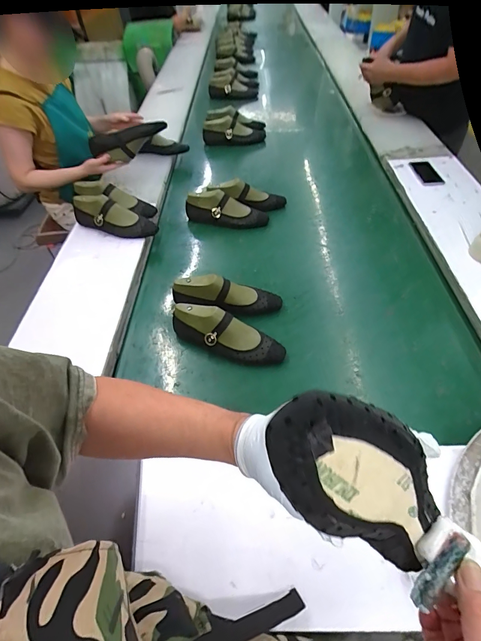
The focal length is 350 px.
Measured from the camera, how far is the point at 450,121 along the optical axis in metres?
1.43

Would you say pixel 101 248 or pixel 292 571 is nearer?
pixel 292 571

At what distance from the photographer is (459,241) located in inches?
39.28

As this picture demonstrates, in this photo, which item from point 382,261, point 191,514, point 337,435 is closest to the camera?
point 337,435

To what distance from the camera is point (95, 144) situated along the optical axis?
1.50m

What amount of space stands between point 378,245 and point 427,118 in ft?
2.80

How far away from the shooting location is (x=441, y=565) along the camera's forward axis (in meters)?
0.28

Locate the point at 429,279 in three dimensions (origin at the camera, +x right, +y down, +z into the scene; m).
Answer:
(0.512, -0.112, 0.946)

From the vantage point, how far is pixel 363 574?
1.637 feet

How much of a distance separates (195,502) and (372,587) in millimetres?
284

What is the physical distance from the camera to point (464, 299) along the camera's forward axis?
2.830 feet

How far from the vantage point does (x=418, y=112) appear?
5.059 feet

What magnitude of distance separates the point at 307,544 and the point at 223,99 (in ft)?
7.35

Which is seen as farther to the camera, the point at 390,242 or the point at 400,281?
the point at 390,242

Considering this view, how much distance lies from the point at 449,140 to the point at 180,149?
117.4cm

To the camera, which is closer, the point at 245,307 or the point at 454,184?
the point at 245,307

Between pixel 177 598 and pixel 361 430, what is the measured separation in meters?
0.39

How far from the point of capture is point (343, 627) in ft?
1.52

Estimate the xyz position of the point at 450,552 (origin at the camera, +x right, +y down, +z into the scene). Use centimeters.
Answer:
(16.7, 18.4, 27.7)

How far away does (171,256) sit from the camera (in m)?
1.14

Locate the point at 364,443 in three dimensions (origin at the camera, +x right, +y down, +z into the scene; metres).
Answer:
(0.070, 0.069, 0.195)

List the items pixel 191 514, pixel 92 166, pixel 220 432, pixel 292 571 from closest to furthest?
pixel 220 432 < pixel 292 571 < pixel 191 514 < pixel 92 166

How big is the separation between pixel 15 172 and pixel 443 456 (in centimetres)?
174.9
